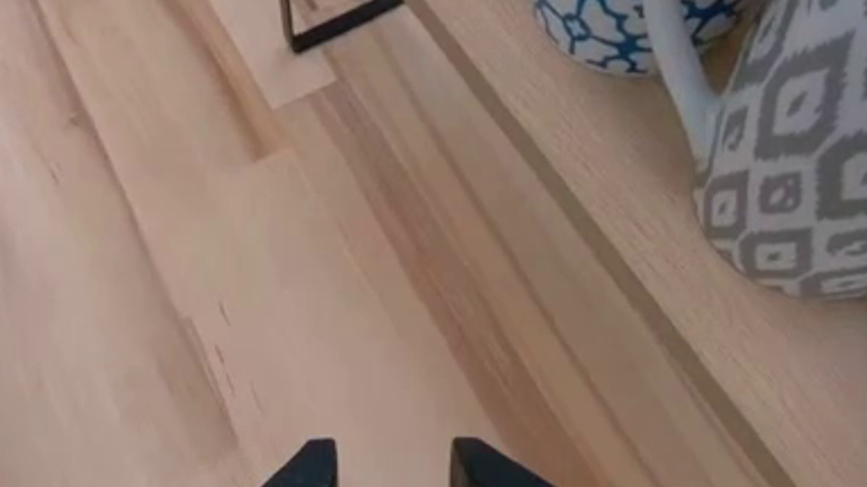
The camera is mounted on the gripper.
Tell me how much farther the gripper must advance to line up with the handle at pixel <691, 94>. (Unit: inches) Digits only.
4.1
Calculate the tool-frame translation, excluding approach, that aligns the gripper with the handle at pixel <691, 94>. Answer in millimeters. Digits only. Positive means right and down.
(83, -49)
